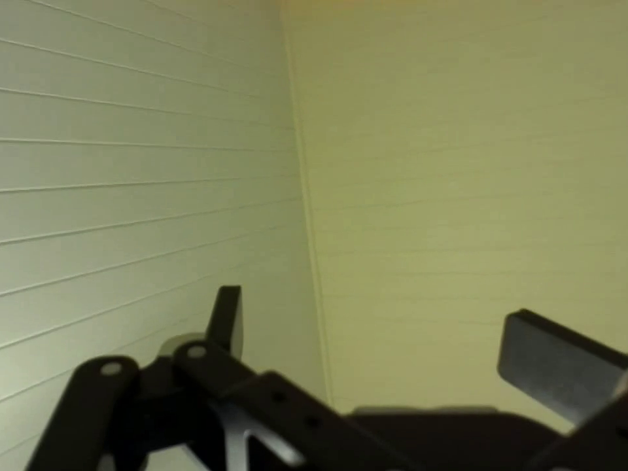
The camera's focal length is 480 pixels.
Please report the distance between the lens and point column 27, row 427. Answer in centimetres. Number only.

79.5

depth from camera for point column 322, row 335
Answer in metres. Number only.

1.807

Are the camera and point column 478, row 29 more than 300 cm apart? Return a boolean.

False

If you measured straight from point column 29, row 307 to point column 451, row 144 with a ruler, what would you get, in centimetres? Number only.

124.8

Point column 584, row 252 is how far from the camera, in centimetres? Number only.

142.2

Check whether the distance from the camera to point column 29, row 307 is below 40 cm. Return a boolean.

False

